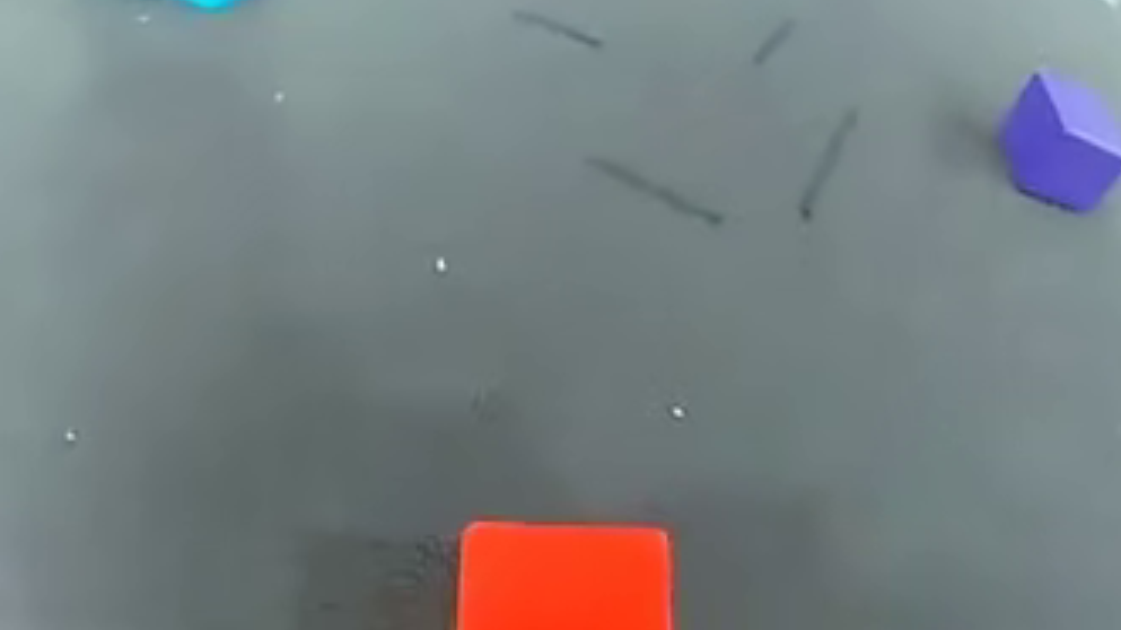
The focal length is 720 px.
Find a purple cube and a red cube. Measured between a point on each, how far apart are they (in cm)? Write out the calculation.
Purple cube: pixel (1065, 154), depth ≈ 16.8 cm
Red cube: pixel (560, 621), depth ≈ 9.6 cm
Offset in the image plane ≈ 17.8 cm
Depth offset = 16.8 - 9.6 = 7.2 cm
Straight-line distance = √(offset in the image plane² + depth offset²) = √(17.8² + 7.2²) = 19.2 cm
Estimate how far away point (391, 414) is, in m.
0.137
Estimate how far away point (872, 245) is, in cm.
16.8
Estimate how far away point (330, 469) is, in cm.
13.1
